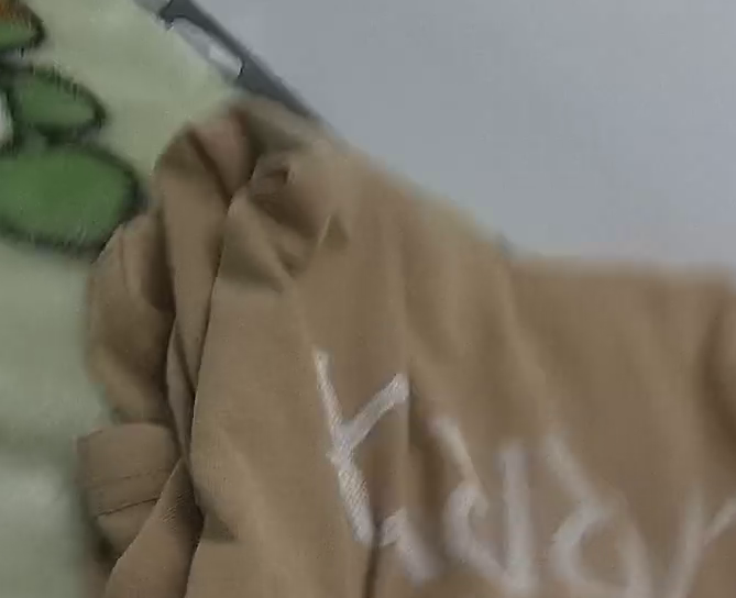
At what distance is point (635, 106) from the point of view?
0.506 meters

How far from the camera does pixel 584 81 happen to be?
51.8 centimetres

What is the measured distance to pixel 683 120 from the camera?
1.627 ft

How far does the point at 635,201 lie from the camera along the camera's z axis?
1.660 ft

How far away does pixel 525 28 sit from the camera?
531 mm

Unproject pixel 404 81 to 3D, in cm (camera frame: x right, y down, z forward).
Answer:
(2.7, -15.2, 55.6)

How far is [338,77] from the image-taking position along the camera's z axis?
1.881ft

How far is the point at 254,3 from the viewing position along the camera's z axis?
59.7 centimetres

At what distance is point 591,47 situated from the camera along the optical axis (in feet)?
1.695

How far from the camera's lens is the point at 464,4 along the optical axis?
1.787 feet
